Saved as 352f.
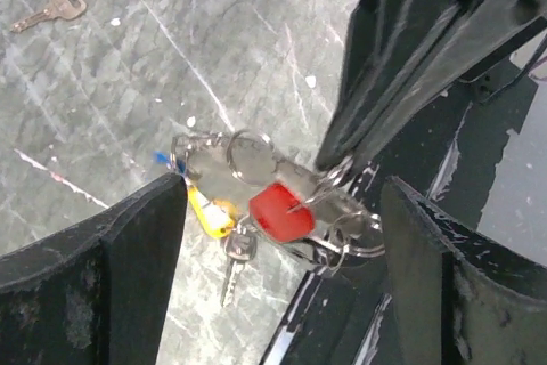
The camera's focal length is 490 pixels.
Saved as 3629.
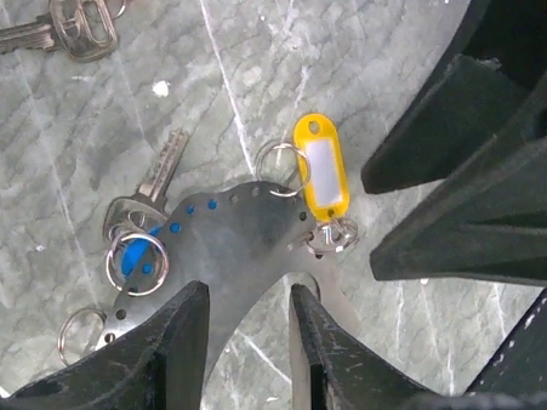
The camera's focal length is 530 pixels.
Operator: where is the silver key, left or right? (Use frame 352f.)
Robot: left
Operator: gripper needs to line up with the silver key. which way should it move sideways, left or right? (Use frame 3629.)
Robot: left
